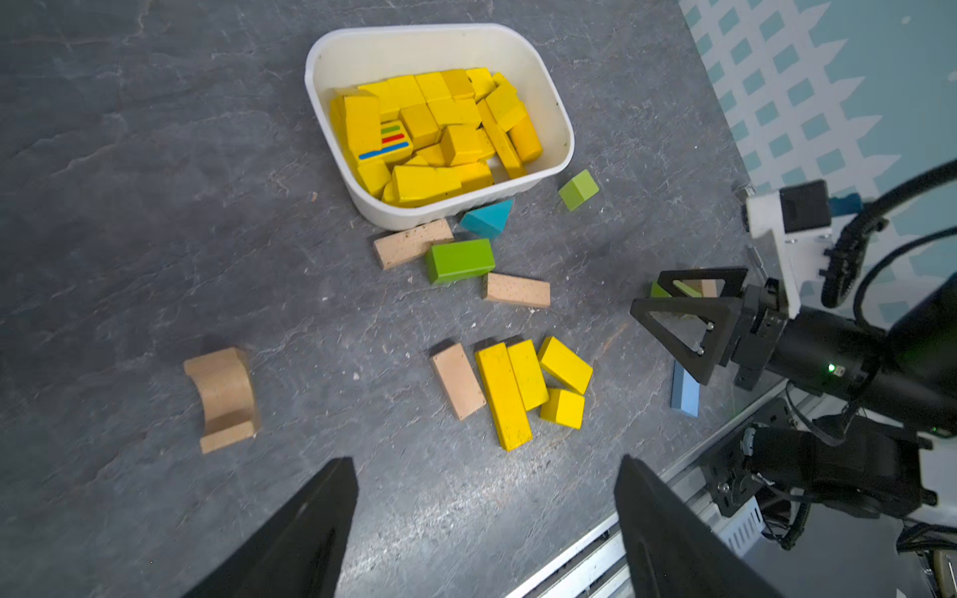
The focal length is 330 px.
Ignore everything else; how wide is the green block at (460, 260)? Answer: about 0.034 m
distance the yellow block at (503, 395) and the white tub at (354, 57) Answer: about 0.319 m
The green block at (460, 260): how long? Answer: about 0.065 m
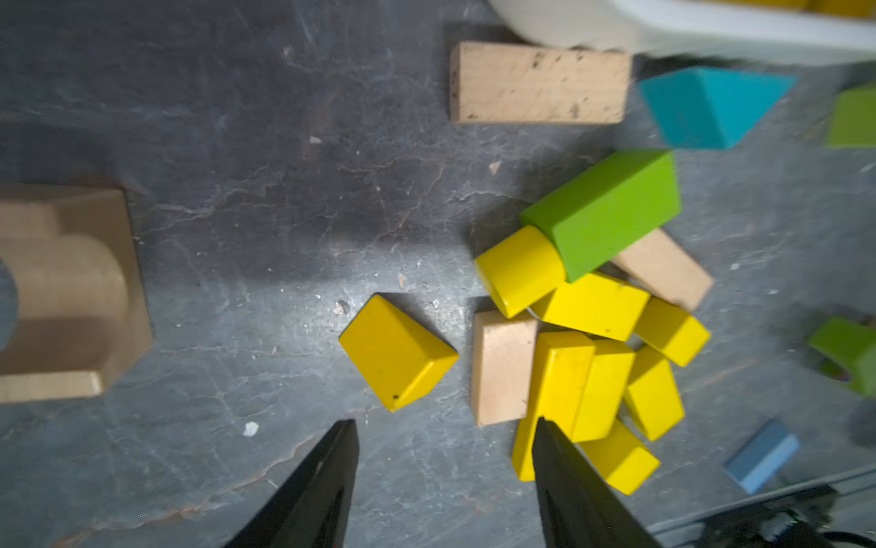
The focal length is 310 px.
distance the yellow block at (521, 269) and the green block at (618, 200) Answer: about 0.047 m
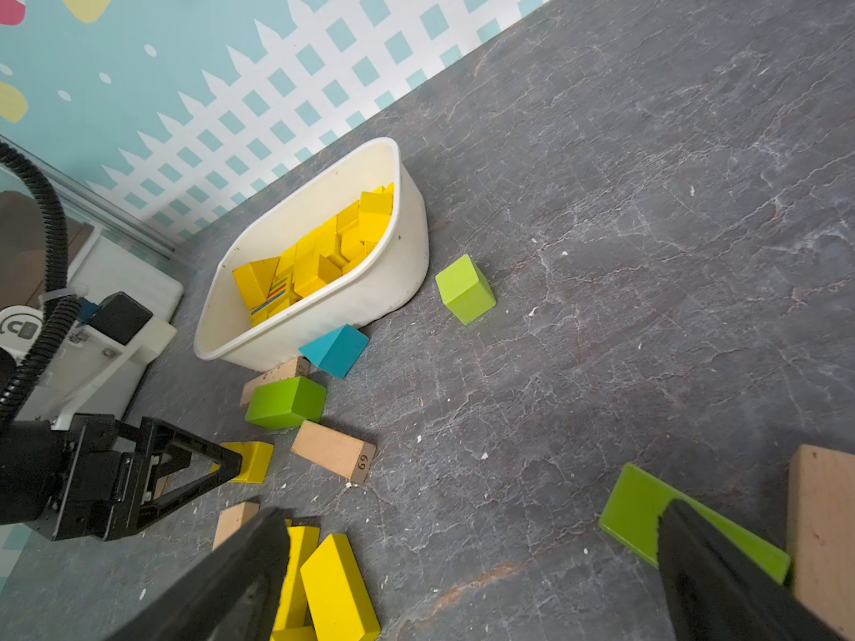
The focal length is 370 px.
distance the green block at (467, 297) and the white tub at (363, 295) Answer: about 0.088 m
